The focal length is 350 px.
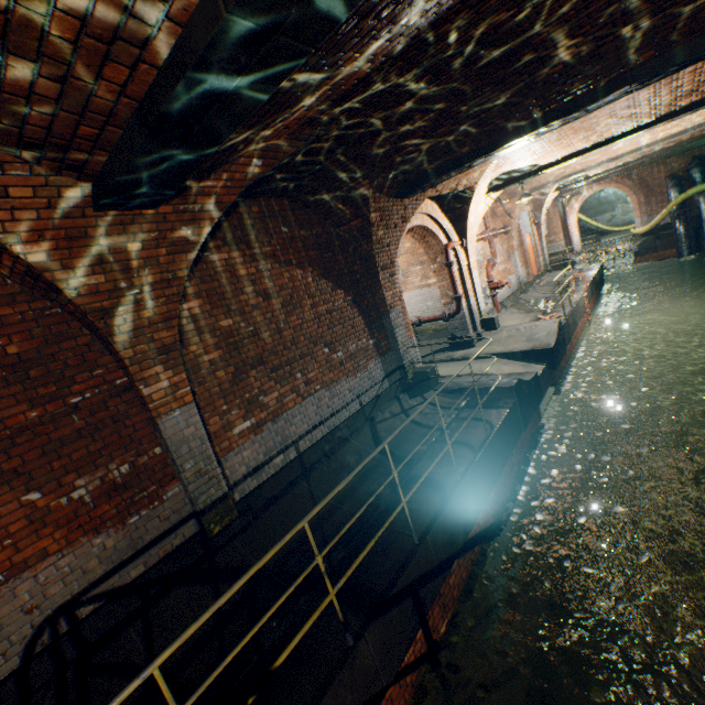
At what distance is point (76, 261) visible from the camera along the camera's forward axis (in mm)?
3209

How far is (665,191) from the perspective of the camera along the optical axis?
21172 mm

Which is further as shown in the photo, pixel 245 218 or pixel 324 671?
pixel 245 218

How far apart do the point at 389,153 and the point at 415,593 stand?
576 cm

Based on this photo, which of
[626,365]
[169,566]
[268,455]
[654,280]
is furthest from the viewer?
[654,280]

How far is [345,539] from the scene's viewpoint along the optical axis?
4.35 meters

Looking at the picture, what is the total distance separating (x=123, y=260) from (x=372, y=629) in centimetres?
430

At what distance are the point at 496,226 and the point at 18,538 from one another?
51.1 feet

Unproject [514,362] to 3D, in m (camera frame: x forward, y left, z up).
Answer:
(9.70, -4.47, -0.29)

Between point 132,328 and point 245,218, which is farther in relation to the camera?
point 245,218

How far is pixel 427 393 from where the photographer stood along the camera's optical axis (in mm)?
7797

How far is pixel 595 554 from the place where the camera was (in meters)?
8.30

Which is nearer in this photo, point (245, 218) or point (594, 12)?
point (594, 12)

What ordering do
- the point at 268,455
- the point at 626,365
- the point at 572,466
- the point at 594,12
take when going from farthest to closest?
the point at 626,365
the point at 572,466
the point at 268,455
the point at 594,12

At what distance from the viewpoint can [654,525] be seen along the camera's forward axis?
8.94 meters

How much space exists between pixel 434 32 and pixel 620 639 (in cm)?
994

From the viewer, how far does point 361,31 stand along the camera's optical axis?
2326 mm

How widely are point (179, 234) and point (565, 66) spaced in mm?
4733

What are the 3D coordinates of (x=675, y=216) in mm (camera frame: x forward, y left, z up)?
(20344, -18659, 7851)

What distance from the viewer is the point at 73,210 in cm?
295

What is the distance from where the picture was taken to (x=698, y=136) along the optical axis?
1398cm

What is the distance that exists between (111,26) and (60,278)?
2.30m

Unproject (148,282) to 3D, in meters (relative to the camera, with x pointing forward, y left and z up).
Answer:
(3.81, 2.21, 0.76)
